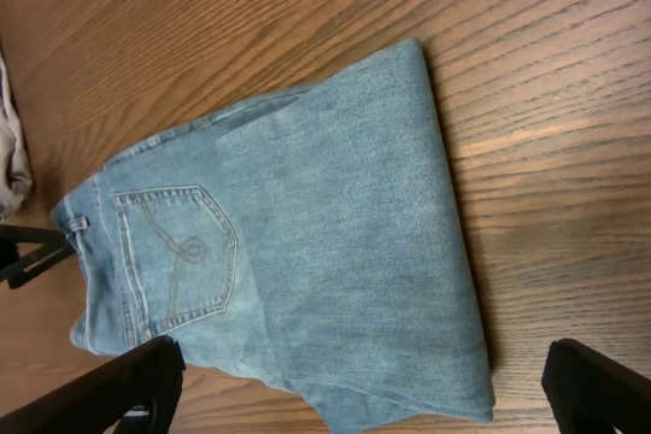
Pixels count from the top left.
- Would a small move of the gripper to the camera's left take it farther from the pocket?
- no
- Would a small move of the gripper to the camera's right take it farther from the pocket?
- yes
